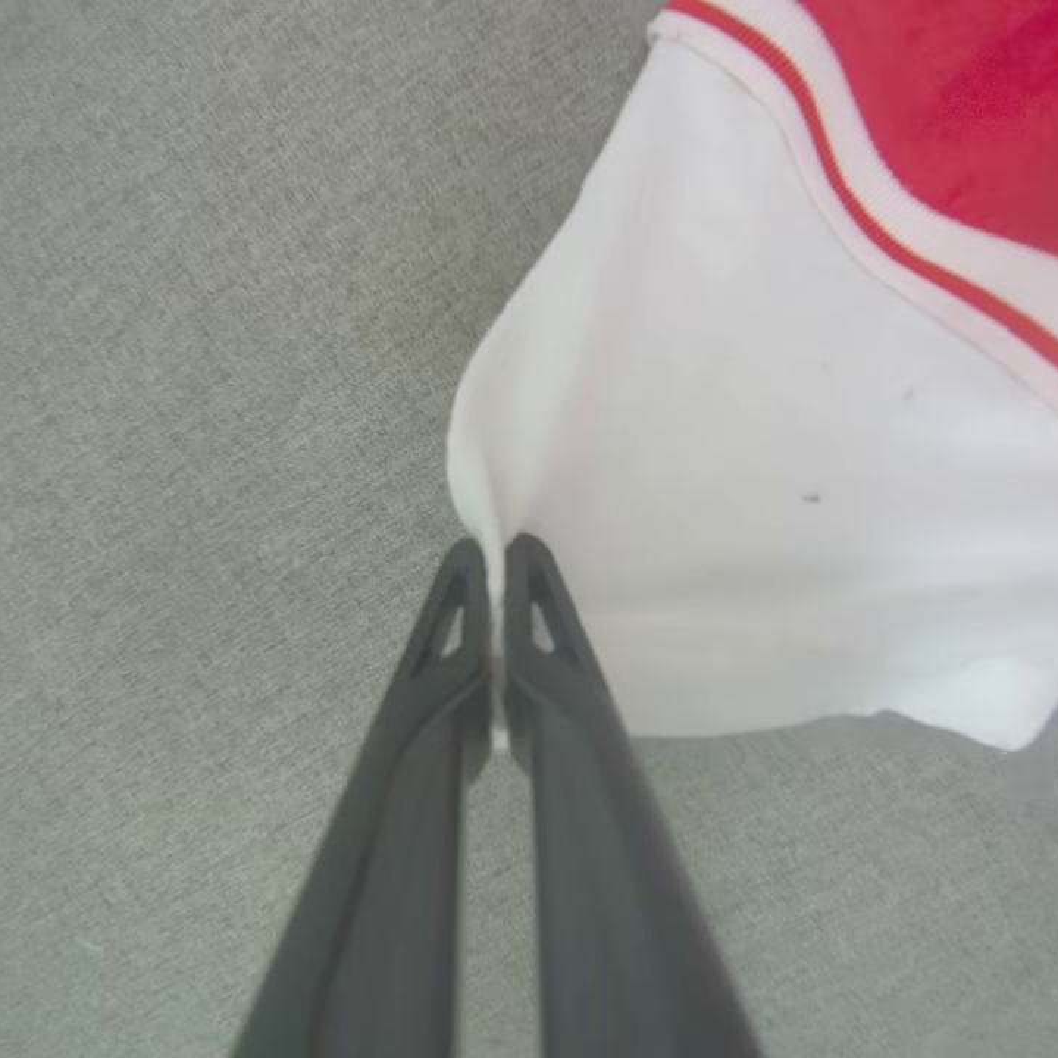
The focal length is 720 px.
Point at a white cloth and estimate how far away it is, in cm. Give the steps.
Position in the image: (801, 468)
Endpoints: (540, 257), (1015, 749)
Size in the image = sqrt((1015 - 540)^2 + (749 - 257)^2) = 684 px
Physical size ≈ 14.2 cm
Distance = focal length * physical size / size in the image = 720 * 14.2 / 684 = 14.9 cm
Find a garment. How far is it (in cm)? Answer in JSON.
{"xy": [925, 350], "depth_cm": 14.0}
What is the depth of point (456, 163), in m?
0.151
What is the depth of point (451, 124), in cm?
15.0
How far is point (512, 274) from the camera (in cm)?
15.2
